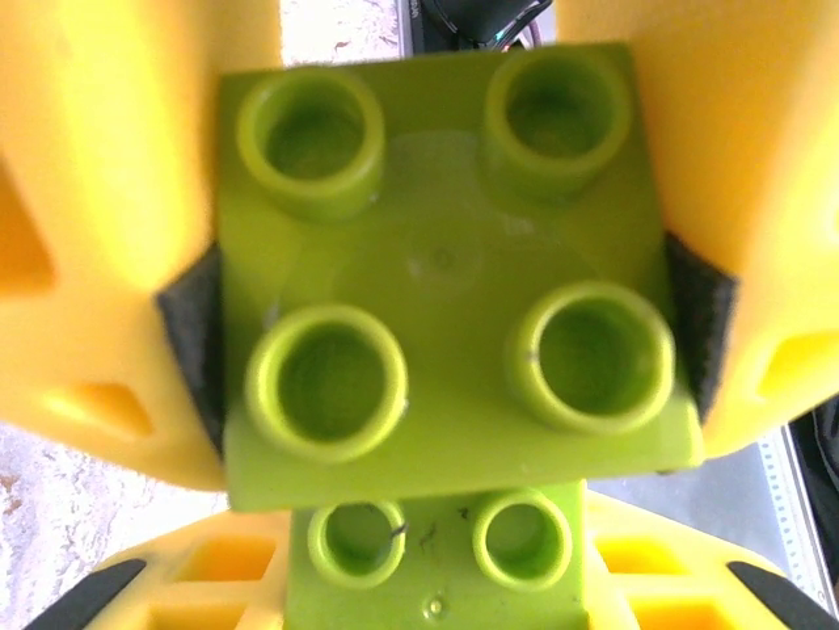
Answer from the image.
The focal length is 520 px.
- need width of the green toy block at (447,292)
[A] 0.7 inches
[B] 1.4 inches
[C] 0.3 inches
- [B]
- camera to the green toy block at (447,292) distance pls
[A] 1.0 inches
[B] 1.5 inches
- [B]
